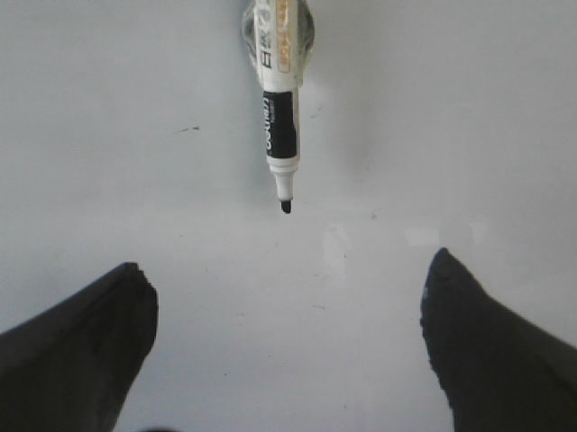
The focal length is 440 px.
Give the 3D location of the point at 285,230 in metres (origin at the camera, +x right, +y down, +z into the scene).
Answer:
(-0.002, 0.019, 0.242)

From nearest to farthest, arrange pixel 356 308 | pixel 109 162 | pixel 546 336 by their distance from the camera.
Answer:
pixel 546 336 < pixel 109 162 < pixel 356 308

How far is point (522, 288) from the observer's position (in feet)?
0.88

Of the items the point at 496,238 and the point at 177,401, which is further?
the point at 177,401

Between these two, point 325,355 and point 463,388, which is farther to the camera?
point 325,355

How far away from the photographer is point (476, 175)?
9.03 inches

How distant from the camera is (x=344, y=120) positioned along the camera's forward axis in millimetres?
211

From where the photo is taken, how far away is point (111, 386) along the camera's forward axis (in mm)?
90

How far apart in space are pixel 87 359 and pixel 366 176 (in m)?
0.17

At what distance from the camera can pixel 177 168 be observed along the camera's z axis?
22.2cm

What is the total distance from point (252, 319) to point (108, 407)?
0.621ft

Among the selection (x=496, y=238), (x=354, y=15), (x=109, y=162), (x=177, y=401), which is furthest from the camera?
(x=177, y=401)

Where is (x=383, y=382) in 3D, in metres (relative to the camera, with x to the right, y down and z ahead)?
(0.065, 0.129, 0.308)

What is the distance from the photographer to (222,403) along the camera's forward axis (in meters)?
0.31

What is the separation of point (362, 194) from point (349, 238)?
29mm

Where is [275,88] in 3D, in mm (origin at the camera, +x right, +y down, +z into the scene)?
(-5, -42, 174)

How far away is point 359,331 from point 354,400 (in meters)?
0.07

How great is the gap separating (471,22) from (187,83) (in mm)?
128

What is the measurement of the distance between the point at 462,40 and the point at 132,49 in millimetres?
145

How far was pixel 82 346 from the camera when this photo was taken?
0.08 metres

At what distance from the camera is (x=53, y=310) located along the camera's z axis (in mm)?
86

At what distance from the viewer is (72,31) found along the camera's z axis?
0.618 feet

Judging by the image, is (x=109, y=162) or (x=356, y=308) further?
(x=356, y=308)
